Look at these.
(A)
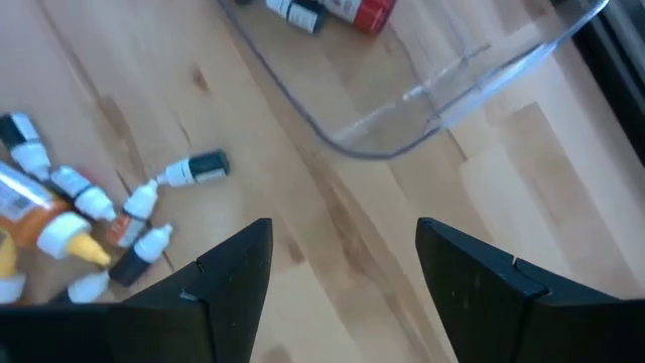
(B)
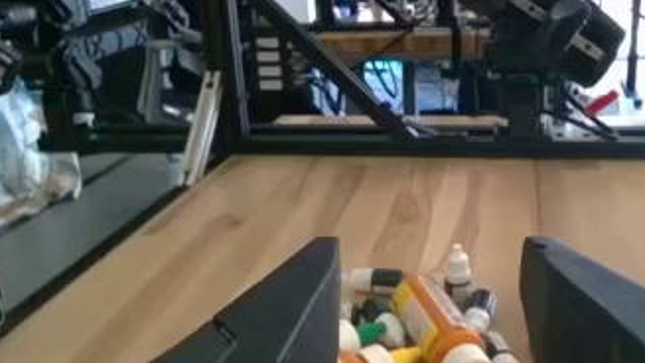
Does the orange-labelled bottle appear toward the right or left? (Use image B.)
Right
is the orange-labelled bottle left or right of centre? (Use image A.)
Left
